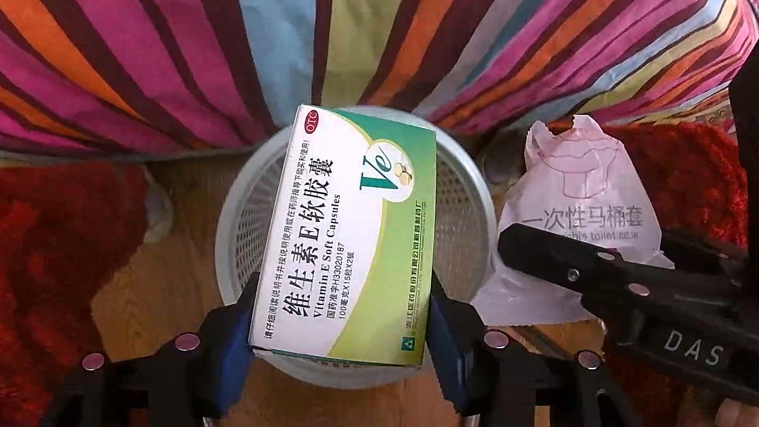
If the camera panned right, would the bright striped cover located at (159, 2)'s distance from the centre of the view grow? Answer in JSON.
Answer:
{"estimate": "yes"}
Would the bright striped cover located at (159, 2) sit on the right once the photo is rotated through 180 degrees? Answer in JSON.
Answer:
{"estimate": "yes"}
